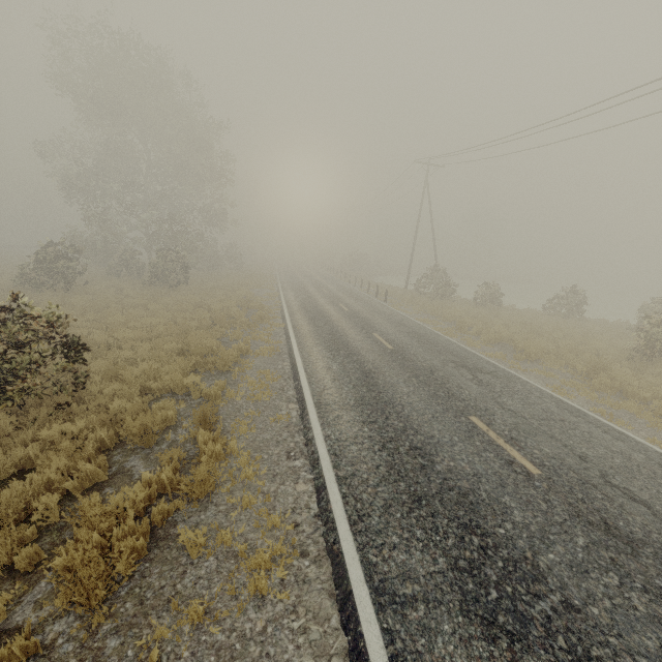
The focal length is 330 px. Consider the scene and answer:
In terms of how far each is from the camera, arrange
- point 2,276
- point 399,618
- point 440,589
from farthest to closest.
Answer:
point 2,276, point 440,589, point 399,618

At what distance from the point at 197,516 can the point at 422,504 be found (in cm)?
330

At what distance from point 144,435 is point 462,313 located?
19.8 meters

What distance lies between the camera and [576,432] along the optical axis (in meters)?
7.41

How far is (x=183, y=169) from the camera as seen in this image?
28297 mm

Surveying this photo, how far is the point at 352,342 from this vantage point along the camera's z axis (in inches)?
512

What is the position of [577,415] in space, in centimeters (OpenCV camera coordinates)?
(625, 213, 838)

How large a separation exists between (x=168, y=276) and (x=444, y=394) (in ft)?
69.5

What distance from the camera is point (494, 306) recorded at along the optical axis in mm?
25797

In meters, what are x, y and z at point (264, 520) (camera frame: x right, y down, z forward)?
(-0.96, 2.72, 4.75)

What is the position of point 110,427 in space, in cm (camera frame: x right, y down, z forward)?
(-440, 193, 659)

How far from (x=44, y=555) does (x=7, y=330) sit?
13.8 ft

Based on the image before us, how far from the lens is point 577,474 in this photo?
5.88 metres

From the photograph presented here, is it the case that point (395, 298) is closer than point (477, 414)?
No

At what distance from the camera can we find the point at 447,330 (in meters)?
17.7

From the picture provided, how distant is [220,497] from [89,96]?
101ft

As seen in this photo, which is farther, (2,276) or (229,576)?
(2,276)

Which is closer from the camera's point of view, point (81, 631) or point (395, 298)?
point (81, 631)

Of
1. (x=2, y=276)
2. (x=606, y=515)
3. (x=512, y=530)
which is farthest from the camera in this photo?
(x=2, y=276)

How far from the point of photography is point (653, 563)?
4.19 metres

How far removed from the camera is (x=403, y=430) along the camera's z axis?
6.93 m

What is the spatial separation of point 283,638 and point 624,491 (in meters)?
5.80
